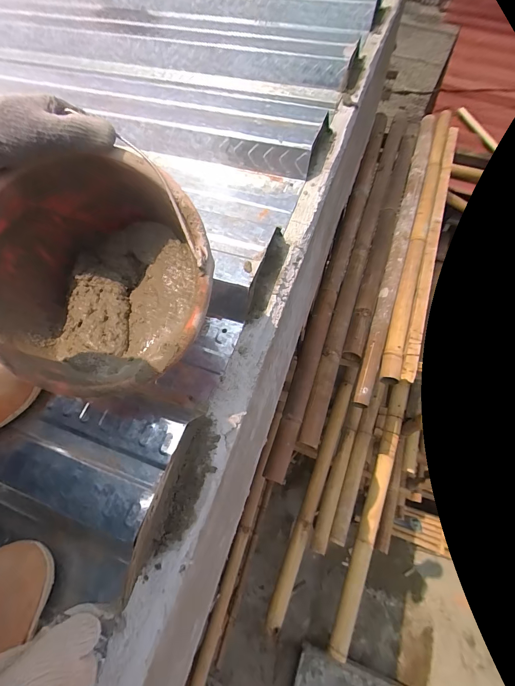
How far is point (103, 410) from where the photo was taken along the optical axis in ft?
1.25

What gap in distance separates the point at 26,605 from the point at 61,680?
0.429 feet

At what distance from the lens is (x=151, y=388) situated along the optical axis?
1.469 ft

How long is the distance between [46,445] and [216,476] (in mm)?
199

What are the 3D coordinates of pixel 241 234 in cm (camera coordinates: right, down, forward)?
(-2.5, -16.8, 49.6)

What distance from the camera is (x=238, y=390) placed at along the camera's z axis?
0.44 meters

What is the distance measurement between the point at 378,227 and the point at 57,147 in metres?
1.11

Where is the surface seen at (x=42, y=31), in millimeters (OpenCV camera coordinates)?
(-581, -842, 871)

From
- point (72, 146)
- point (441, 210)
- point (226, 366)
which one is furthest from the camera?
point (441, 210)

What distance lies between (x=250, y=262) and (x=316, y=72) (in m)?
0.58

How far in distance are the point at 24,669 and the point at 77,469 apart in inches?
6.50

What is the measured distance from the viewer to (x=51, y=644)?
0.23 metres

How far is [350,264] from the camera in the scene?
1118mm

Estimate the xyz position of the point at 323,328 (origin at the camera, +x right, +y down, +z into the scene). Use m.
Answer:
(0.212, -0.045, 1.028)

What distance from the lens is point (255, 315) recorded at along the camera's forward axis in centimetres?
48.8

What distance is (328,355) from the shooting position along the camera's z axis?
982 millimetres

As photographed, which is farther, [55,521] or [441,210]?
[441,210]

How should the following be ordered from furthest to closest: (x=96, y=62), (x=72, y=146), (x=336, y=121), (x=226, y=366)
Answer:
1. (x=96, y=62)
2. (x=336, y=121)
3. (x=226, y=366)
4. (x=72, y=146)

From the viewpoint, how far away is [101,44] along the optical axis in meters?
0.85

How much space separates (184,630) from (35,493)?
0.29 metres

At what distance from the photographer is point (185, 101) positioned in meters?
0.67

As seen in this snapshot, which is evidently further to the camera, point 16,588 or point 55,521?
point 55,521

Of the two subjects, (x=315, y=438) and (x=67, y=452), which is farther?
(x=315, y=438)
